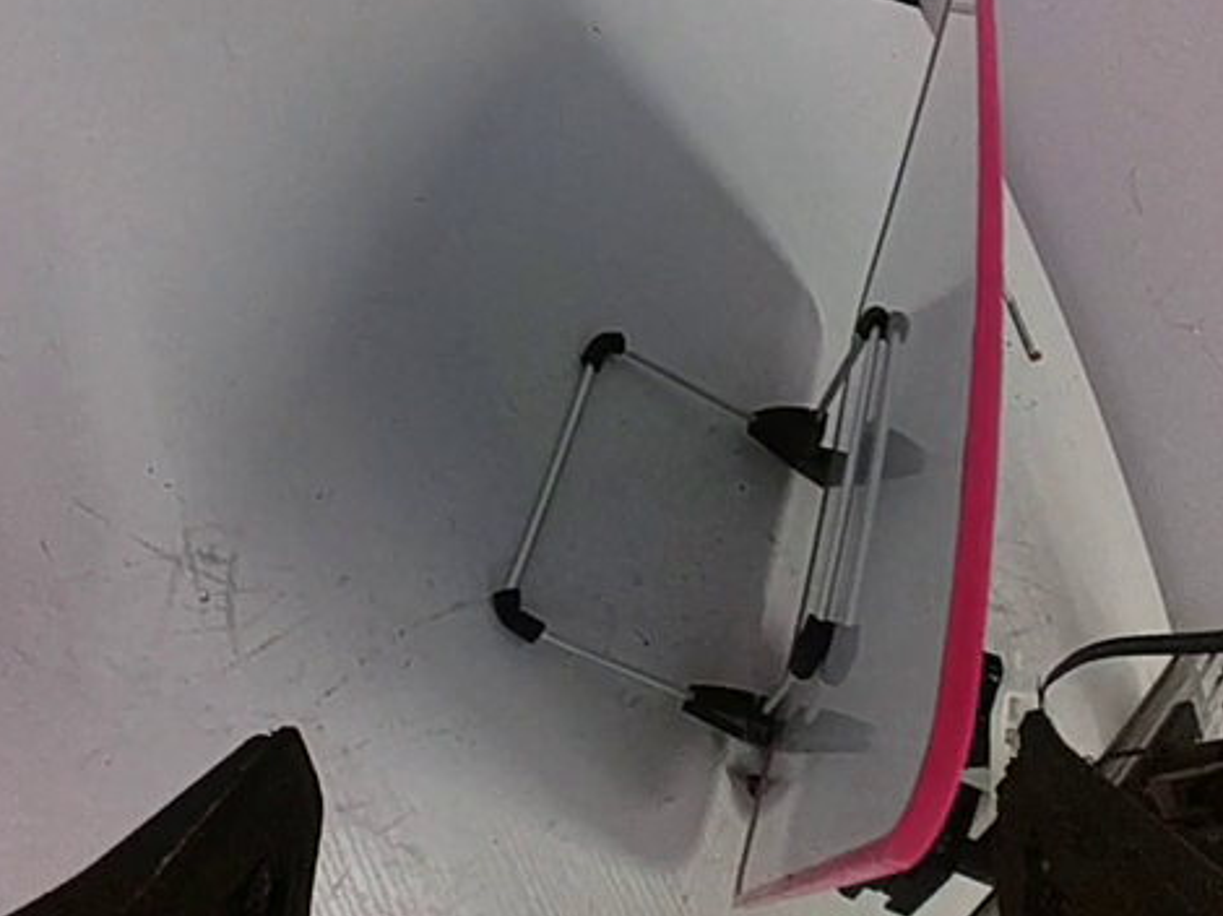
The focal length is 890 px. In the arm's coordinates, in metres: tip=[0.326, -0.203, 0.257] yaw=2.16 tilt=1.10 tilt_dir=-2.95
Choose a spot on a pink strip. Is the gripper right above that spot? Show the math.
Pink strip: pixel (888, 854)
Spot straight below the gripper: (236, 763)
Error right in the image ≈ 0.069 m
Error up in the image ≈ -0.014 m
Image right, in the arm's axes = (cos(yaw), sin(yaw)) = (cos(2.16), sin(2.16)) = (-0.556, 0.831)
Image up, in the arm's axes = (-sin(yaw), cos(yaw)) = (-0.831, -0.556)
Move = error right * image right + error up * image up = 0.069 * (-0.556, 0.831) + (-0.014) * (-0.831, -0.556) = (-0.027, 0.065) m
Target = tip + move = (0.326, -0.203) + (-0.027, 0.065) = (0.299, -0.138) m
Length of the move = sqrt((-0.027)^2 + 0.065^2) = 0.070 m
Lined up (within 0.02 m)? 0.070 >= 0.02, so no
